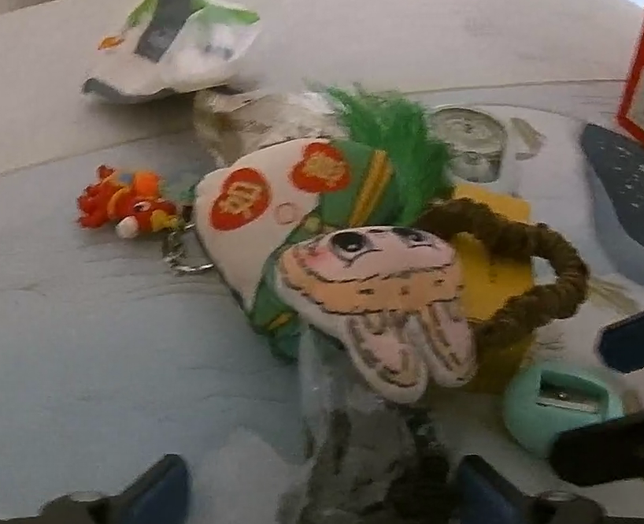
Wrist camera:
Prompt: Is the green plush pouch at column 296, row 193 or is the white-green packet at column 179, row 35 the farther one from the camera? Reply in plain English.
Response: Between the green plush pouch at column 296, row 193 and the white-green packet at column 179, row 35, the more distant from the lens is the white-green packet.

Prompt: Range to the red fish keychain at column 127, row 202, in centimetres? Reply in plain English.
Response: The camera's distance to the red fish keychain at column 127, row 202 comes out to 23.8 cm.

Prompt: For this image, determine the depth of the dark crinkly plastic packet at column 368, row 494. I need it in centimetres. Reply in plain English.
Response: Looking through the camera, the dark crinkly plastic packet at column 368, row 494 is about 13.5 cm away.

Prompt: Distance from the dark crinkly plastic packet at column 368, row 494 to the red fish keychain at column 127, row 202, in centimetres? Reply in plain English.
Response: A straight line from the red fish keychain at column 127, row 202 to the dark crinkly plastic packet at column 368, row 494 would be 16.1 cm long.

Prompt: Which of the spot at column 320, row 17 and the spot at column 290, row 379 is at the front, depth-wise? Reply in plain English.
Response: Looking at the spot at column 320, row 17 and the spot at column 290, row 379, what sits nearer the lens is the spot at column 290, row 379.

